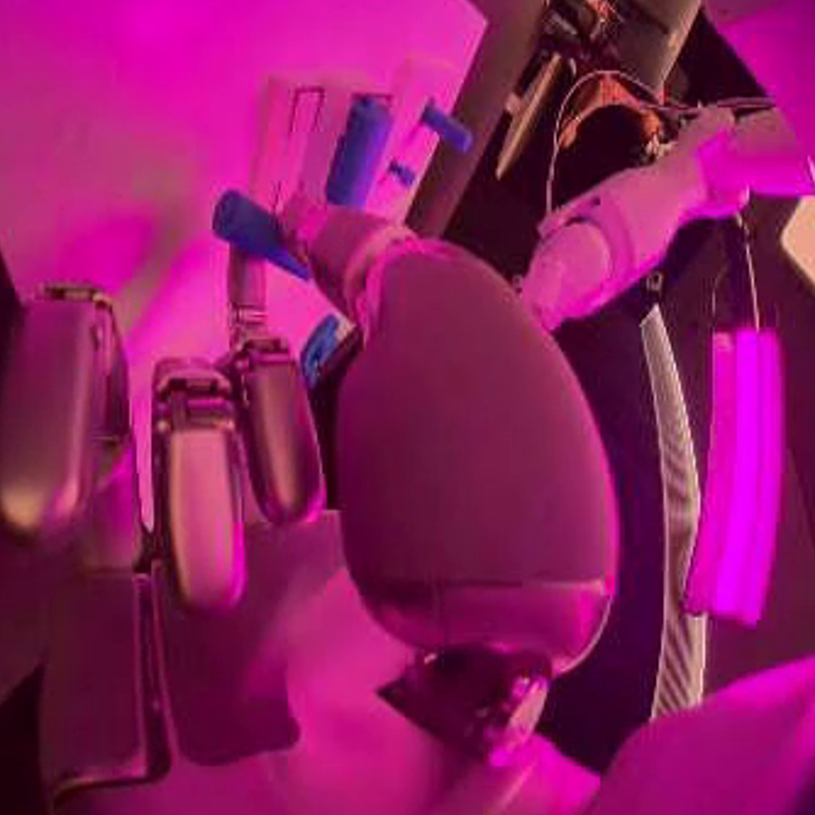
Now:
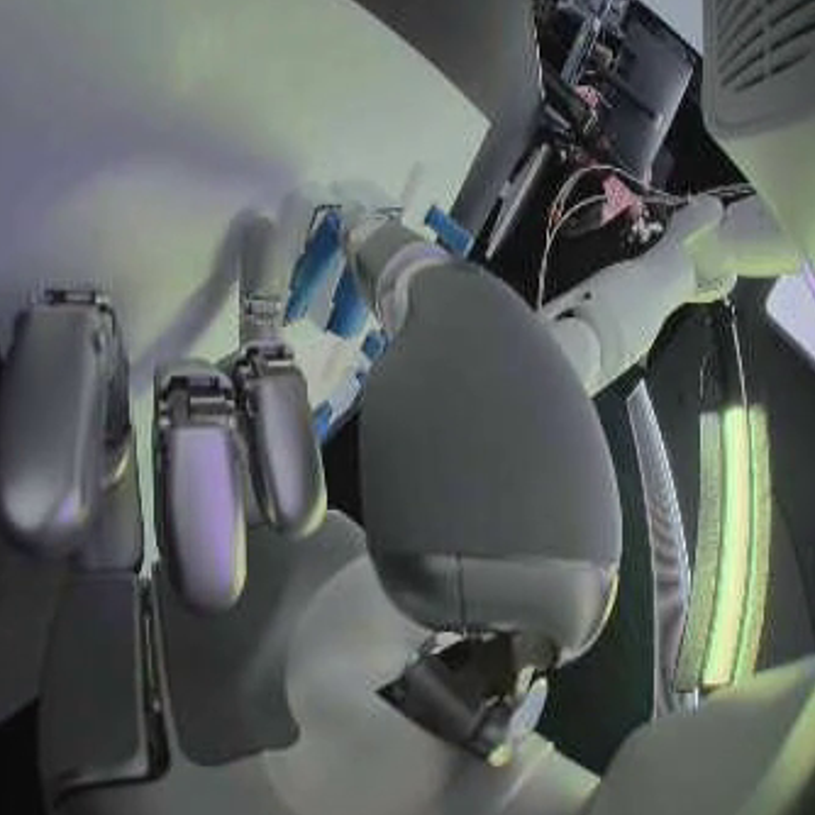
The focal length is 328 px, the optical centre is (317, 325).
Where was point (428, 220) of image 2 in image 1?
[424, 119]
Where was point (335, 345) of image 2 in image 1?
hidden
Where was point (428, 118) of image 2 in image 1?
[417, 10]
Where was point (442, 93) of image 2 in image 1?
out of view
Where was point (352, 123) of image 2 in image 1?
[334, 11]
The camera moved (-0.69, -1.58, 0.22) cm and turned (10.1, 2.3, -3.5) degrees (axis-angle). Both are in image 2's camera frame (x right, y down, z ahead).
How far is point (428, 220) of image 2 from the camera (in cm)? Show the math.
Same point in image 1: (424, 119)
Lens distortion: too large to triangulate
Depth ≈ 26.4 cm
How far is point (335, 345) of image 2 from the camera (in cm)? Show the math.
Same point in image 1: hidden, so can't triangulate
Depth ≈ 27.6 cm
